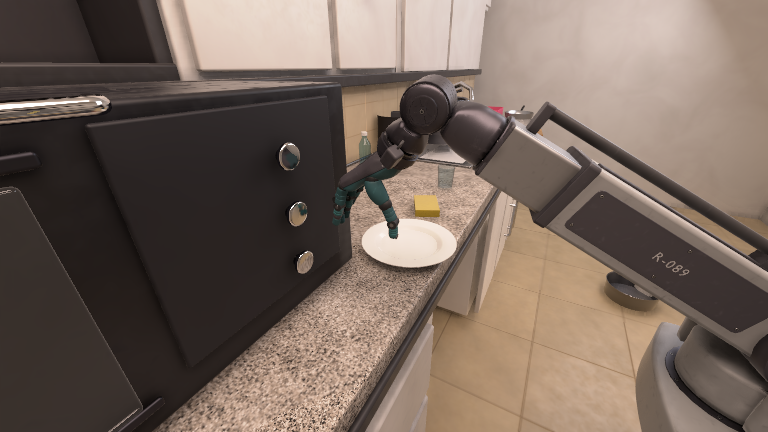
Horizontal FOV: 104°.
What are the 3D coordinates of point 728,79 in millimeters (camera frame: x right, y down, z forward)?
(3018, -1196, 2667)

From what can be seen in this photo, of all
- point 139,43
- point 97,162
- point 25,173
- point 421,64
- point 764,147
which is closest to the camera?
point 25,173

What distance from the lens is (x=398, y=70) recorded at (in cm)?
175.9

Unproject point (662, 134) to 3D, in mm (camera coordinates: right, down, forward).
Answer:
(2761, -808, 3018)

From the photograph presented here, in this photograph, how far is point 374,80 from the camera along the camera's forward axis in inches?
58.75

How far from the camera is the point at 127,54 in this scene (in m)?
0.795

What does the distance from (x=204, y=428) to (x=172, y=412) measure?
0.183 ft

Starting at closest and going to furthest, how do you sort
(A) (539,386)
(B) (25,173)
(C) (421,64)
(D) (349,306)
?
(B) (25,173)
(D) (349,306)
(A) (539,386)
(C) (421,64)

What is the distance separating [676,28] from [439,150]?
261.7cm

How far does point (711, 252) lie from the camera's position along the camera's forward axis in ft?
1.151

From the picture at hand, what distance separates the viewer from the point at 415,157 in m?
0.453

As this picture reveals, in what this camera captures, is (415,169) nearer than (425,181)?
No

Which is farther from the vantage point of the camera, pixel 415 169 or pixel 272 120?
pixel 415 169

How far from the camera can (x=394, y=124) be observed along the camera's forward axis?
0.421m

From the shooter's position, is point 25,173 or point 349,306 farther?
point 349,306

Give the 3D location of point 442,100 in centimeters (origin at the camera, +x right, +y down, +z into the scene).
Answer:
(7.1, -14.1, 37.2)

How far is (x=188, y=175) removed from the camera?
376mm

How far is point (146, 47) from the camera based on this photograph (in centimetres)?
74.5

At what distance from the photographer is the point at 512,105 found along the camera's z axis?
3.560 metres

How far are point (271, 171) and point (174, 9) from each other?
23.57 inches

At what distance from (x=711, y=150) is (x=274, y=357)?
13.628 ft

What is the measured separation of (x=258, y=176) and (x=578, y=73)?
375.2 cm

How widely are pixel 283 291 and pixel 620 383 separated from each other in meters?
1.687
